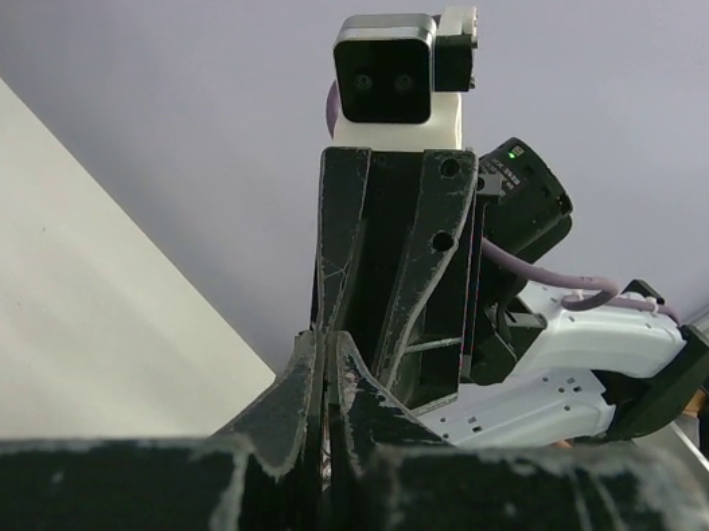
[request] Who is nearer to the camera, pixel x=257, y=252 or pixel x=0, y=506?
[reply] Looks like pixel x=0, y=506.
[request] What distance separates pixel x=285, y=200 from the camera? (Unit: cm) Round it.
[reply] 72 centimetres from the camera.
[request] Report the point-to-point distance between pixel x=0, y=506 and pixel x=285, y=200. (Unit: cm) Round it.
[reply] About 71 centimetres, straight-line.
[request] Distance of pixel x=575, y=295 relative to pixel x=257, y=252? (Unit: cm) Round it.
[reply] Approximately 46 centimetres.
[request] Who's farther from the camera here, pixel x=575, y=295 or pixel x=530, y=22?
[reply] The farther one is pixel x=530, y=22.
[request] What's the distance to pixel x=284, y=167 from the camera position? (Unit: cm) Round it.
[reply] About 71 centimetres.
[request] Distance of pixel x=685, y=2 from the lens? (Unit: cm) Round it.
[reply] 66 centimetres, roughly.
